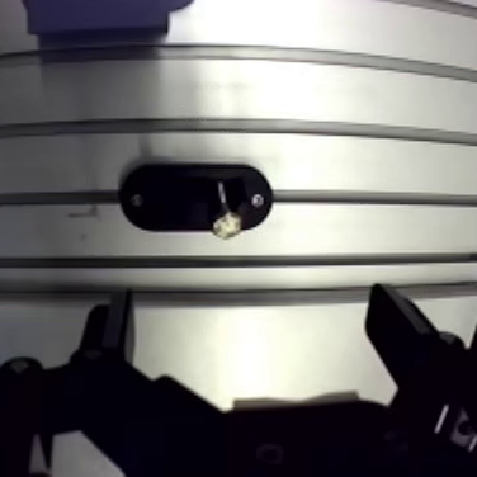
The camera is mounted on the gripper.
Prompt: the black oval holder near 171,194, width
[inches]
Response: Best guess: 1.8 in.

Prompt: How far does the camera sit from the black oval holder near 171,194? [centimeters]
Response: That's 32.4 cm.

